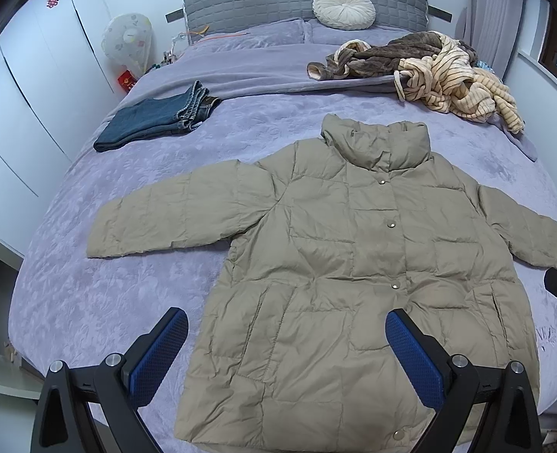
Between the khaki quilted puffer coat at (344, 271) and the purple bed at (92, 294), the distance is 48.3 centimetres.
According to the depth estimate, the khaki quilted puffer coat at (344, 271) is 33.2 centimetres from the camera.
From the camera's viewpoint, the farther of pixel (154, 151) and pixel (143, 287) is pixel (154, 151).
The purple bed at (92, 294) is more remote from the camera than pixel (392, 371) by 13.3 centimetres.
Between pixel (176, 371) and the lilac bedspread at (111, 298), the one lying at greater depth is the lilac bedspread at (111, 298).
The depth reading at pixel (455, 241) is 31.6 centimetres.
